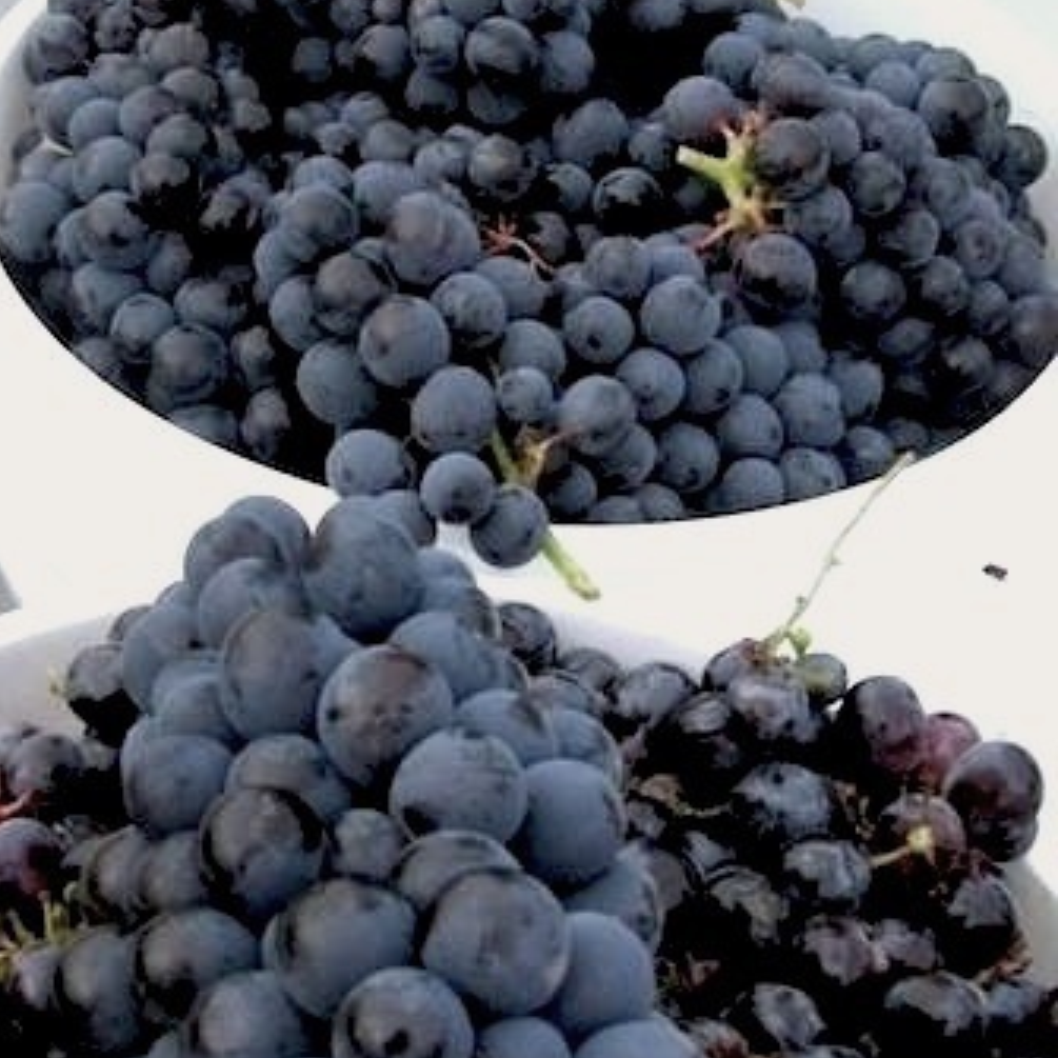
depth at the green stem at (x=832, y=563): 57.6 centimeters.
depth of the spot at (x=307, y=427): 63.6 centimeters.
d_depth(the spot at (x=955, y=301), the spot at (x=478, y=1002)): 24.3 centimeters.
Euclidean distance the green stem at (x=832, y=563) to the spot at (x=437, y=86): 16.0 centimeters.
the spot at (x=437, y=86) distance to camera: 68.6 centimeters.
